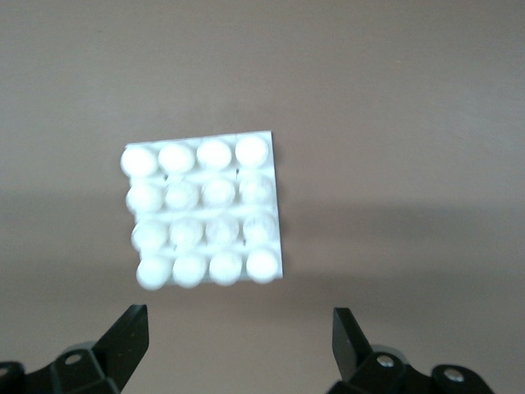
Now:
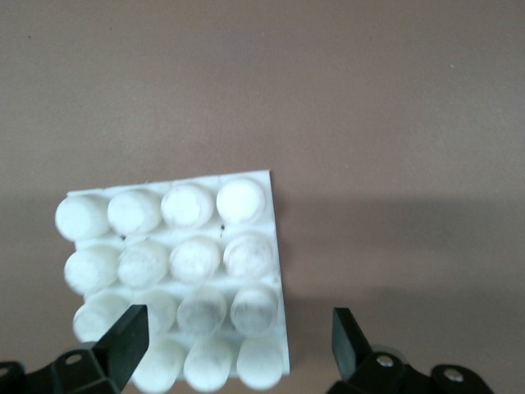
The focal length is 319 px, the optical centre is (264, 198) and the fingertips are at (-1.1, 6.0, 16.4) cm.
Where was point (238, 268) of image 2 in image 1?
[249, 196]
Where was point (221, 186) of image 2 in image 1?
[238, 141]
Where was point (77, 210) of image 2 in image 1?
[135, 156]
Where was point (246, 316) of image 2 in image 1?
[254, 228]
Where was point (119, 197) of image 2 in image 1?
[167, 146]
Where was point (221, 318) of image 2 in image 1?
[236, 234]
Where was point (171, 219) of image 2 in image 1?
[203, 162]
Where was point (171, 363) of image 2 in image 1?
[200, 264]
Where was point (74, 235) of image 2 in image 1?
[133, 174]
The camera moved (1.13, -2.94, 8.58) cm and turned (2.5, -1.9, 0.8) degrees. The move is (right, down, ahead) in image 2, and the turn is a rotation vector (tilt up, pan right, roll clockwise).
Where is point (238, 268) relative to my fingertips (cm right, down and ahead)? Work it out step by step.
In image 1: (249, 196)
Lens distortion: small
Corrected for the turn = (249, 196) rotated by (-2.5, 1.9, -0.8) degrees = (260, 210)
Parallax in y = 210 − 268 = -58 px
Pixels from centre = 210 − 198 = 12 px
Depth = (focal length × move down − pixels from centre × move ahead) / parallax = (319 × (-2.94) − 12 × 8.58) / (-58) = (-937.86 − 102.96) / (-58) = -1040.82 / (-58) = 17.9 cm
Right of the camera = (x − centre x) × depth / focal length = (238 − 264) × 17.9 / 319 = -1.5 cm
Down from the camera = (y − centre y) × depth / focal length = (268 − 198) × 17.9 / 319 = 3.9 cm
Offset = (right, down, depth) − fingertips = (-1.5, 3.9, 17.9) − (-1.1, 6.0, 16.4) = (-0.4, -2.1, 1.5) cm
Is that point where the fingertips would close? no
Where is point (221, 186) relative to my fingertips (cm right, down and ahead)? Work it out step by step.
In image 1: (238, 141)
Lens distortion: small
Corrected for the turn = (238, 141) rotated by (-2.5, 1.9, -0.8) degrees = (248, 156)
Parallax in y = 156 − 186 = -30 px
Pixels from centre = 156 − 198 = -42 px
Depth = (focal length × move down − pixels from centre × move ahead) / parallax = (319 × (-2.94) − (-42) × 8.58) / (-30) = (-937.86 − (-360.36)) / (-30) = -577.5 / (-30) = 19.2 cm
Right of the camera = (x − centre x) × depth / focal length = (221 − 264) × 19.2 / 319 = -2.6 cm
Down from the camera = (y − centre y) × depth / focal length = (186 − 198) × 19.2 / 319 = -0.7 cm
Offset = (right, down, depth) − fingertips = (-2.6, -0.7, 19.2) − (-1.1, 6.0, 16.4) = (-1.5, -6.7, 2.8) cm
Is that point where the fingertips would close? no
